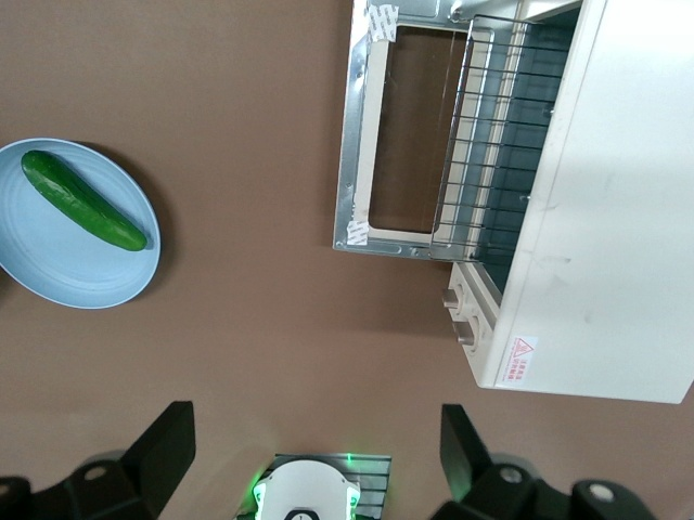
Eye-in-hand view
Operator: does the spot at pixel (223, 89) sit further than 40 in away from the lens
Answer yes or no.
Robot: No.
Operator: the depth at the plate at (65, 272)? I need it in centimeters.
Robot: 56.9 cm.
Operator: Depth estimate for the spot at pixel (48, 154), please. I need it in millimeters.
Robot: 494 mm.
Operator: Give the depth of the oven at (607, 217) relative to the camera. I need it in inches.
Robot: 12.9 in.
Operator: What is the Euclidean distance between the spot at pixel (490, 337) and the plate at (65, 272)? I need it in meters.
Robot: 0.555 m.
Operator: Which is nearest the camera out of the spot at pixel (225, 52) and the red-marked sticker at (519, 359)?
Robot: The red-marked sticker at (519, 359).
